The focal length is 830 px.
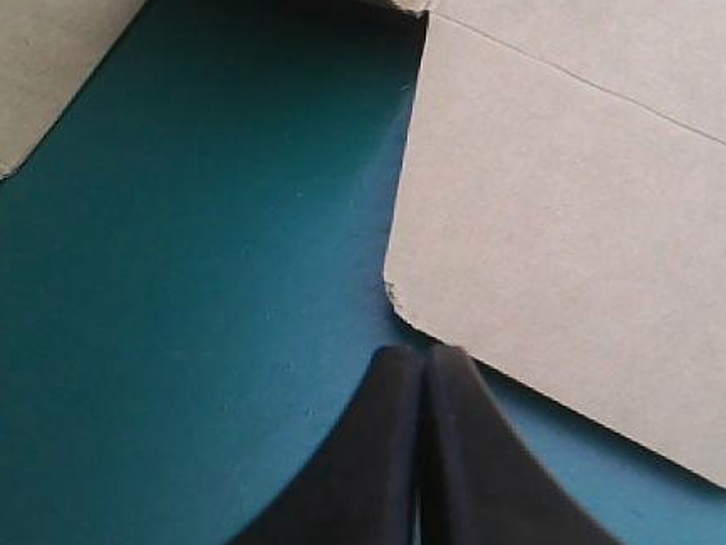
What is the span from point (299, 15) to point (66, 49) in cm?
8.1

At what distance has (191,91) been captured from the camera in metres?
0.279

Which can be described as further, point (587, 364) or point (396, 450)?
point (587, 364)

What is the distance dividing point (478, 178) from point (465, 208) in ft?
0.037

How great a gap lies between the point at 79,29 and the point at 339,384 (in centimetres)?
15.6

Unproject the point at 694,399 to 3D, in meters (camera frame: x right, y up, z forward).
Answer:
(0.093, -0.036, 0.233)

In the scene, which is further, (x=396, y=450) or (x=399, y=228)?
(x=399, y=228)

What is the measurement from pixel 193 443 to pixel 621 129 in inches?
6.38

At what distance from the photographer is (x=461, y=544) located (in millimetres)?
74

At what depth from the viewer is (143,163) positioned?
0.890 ft

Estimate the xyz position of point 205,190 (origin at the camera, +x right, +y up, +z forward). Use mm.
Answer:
(-50, 26, 267)

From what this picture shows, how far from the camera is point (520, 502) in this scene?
0.081m

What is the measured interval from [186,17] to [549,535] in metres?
0.254

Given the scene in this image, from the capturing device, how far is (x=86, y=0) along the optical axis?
29.3 centimetres

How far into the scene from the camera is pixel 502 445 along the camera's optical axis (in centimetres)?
9.2

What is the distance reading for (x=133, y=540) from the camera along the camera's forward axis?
0.772ft

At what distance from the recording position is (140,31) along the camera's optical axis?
0.288 m

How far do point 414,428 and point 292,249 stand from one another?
165 millimetres

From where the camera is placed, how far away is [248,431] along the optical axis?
242 mm

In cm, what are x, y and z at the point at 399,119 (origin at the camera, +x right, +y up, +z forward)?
(1.2, 5.0, 27.0)
